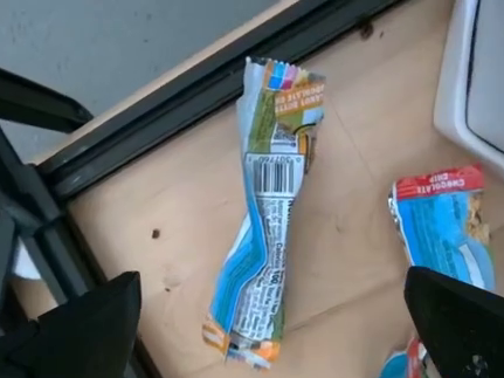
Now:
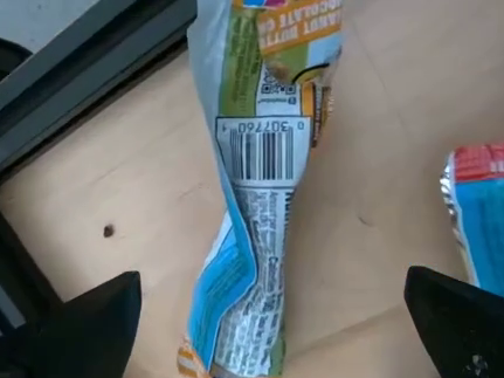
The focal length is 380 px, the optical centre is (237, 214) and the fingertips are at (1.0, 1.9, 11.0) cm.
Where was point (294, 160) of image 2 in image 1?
[294, 181]
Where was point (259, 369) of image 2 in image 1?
[265, 332]
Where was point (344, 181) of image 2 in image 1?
[326, 200]
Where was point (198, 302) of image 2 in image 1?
[221, 284]
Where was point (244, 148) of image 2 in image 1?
[263, 172]
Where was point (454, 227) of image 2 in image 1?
[398, 231]
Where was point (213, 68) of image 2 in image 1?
[247, 122]
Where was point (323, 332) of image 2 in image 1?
[312, 311]
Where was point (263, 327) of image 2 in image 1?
[270, 296]
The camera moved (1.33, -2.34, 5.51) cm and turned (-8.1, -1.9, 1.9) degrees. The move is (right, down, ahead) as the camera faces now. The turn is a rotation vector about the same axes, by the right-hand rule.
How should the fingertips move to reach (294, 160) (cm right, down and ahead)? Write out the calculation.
Match in image 1: (294, 181)
Lens distortion: small
Without the rotation = (294, 181) rotated by (8.1, 1.9, -1.9) degrees = (306, 123)
Disparity in y = 123 - 160 = -37 px
Pixels from centre = 123 - 214 = -91 px
Depth = (focal length × move down - pixels from centre × move ahead) / disparity = (380 × (-2.34) - (-91) × 5.51) / (-37) = (-889.2 - (-501.41)) / (-37) = -387.79 / (-37) = 10.5 cm
Right of the camera = (x - centre x) × depth / focal length = (294 - 237) × 10.5 / 380 = 1.6 cm
Down from the camera = (y - centre y) × depth / focal length = (160 - 214) × 10.5 / 380 = -1.5 cm
Offset = (right, down, depth) - fingertips = (1.6, -1.5, 10.5) - (1.0, 1.9, 11.0) = (0.6, -3.4, -0.5) cm
Between the fingers? no
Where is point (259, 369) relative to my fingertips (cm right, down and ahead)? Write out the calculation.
Match in image 1: (265, 332)
Lens distortion: small
Without the rotation = (265, 332) rotated by (8.1, 1.9, -1.9) degrees = (280, 274)
Disparity in y = 274 - 369 = -95 px
Pixels from centre = 274 - 214 = 60 px
Depth = (focal length × move down - pixels from centre × move ahead) / disparity = (380 × (-2.34) - 60 × 5.51) / (-95) = (-889.2 - 330.6) / (-95) = -1219.8 / (-95) = 12.8 cm
Right of the camera = (x - centre x) × depth / focal length = (259 - 237) × 12.8 / 380 = 0.7 cm
Down from the camera = (y - centre y) × depth / focal length = (369 - 214) × 12.8 / 380 = 5.2 cm
Offset = (right, down, depth) - fingertips = (0.7, 5.2, 12.8) - (1.0, 1.9, 11.0) = (-0.3, 3.3, 1.8) cm
Between the fingers? no
